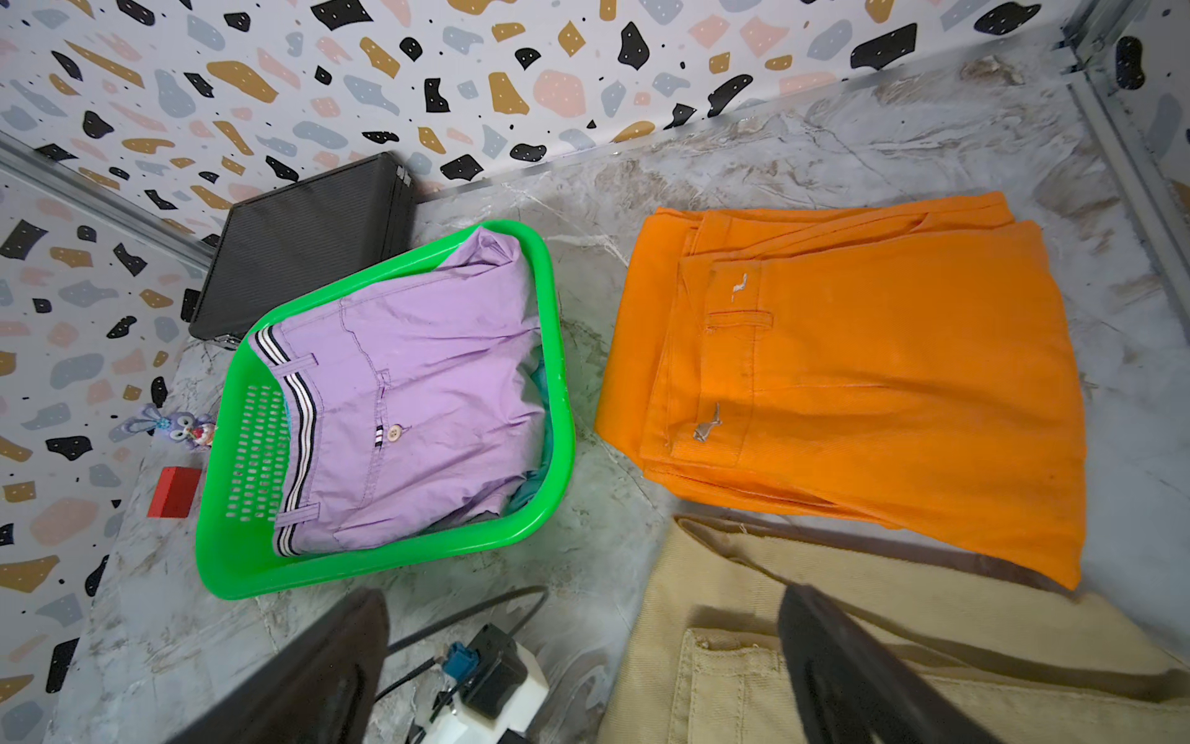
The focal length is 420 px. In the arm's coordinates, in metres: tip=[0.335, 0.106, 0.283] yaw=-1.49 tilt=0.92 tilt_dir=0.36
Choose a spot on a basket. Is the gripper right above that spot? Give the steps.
Basket: at (242, 569)
Spot straight below the gripper: (703, 577)
Gap right in the picture ~ -0.391 m
Gap up in the picture ~ 0.002 m
Picture right, in the arm's axes = (cos(yaw), sin(yaw)) = (cos(-1.49), sin(-1.49)) = (0.081, -0.997)
Picture up, in the arm's axes = (-sin(yaw), cos(yaw)) = (0.997, 0.081)
Move = gap right * picture right + gap up * picture up = -0.391 * (0.081, -0.997) + 0.002 * (0.997, 0.081) = (-0.030, 0.390) m
Target = tip + move = (0.335, 0.106) + (-0.030, 0.390) = (0.305, 0.496) m
Length of the move = sqrt((-0.030)**2 + 0.390**2) = 0.391 m
Lined up (within 0.02 m)? 0.391 >= 0.02, so no
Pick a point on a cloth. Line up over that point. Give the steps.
Cloth: at (840, 360)
Spot straight below the gripper: (703, 577)
Gap right in the picture ~ 0.116 m
Gap up in the picture ~ 0.139 m
Picture right, in the arm's axes = (cos(yaw), sin(yaw)) = (cos(-1.49), sin(-1.49)) = (0.081, -0.997)
Picture up, in the arm's axes = (-sin(yaw), cos(yaw)) = (0.997, 0.081)
Move = gap right * picture right + gap up * picture up = 0.116 * (0.081, -0.997) + 0.139 * (0.997, 0.081) = (0.148, -0.104) m
Target = tip + move = (0.335, 0.106) + (0.148, -0.104) = (0.483, 0.002) m
Length of the move = sqrt(0.148**2 + (-0.104)**2) = 0.181 m
Lined up already (within 0.02 m)? 0.181 >= 0.02, so no
